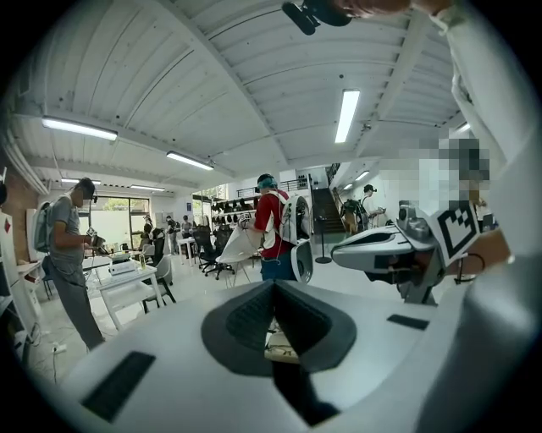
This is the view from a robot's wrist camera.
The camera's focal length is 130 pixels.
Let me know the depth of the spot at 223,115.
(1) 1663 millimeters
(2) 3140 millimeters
1
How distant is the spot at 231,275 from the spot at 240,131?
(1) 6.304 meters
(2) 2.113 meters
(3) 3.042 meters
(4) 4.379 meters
3
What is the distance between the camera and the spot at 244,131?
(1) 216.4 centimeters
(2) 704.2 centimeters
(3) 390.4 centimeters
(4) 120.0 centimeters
1
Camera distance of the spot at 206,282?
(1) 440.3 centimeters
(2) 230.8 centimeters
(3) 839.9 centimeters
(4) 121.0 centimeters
2
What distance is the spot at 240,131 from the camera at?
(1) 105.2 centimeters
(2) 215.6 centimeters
2
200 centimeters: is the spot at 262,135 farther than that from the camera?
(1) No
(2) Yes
2
